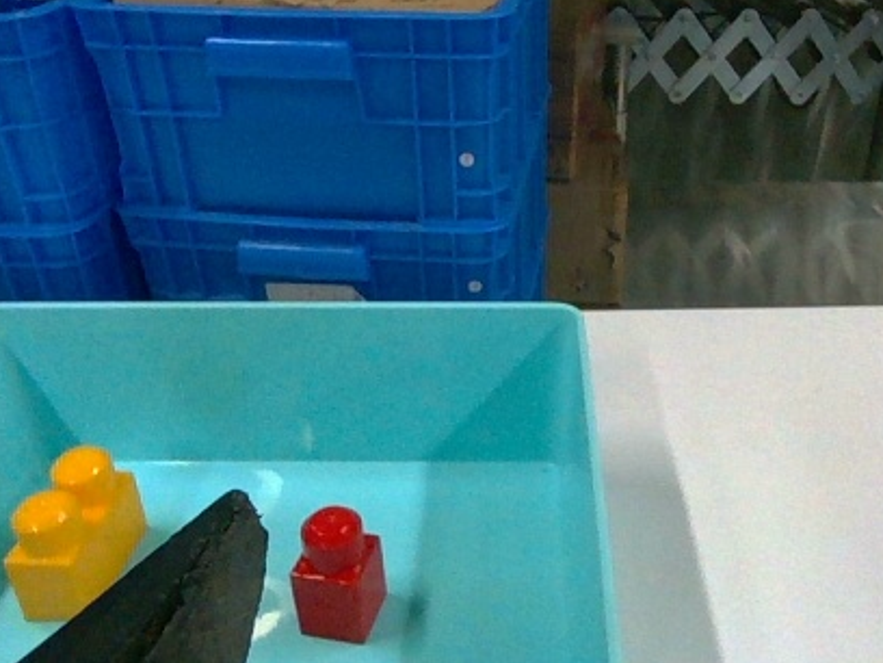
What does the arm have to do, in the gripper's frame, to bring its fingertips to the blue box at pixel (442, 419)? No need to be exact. The hand-frame displacement from the fingertips to the blue box at pixel (442, 419) is 3 inches to the left, 9 inches down and 12 inches forward.
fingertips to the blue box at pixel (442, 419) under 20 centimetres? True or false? False.
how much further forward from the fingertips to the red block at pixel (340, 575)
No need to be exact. 7 inches or so.
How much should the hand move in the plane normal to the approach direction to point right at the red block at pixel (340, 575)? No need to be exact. It's 4 inches to the left and 8 inches down.
